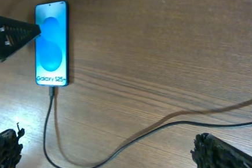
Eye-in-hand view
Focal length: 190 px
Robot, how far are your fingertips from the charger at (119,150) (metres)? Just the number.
0.248
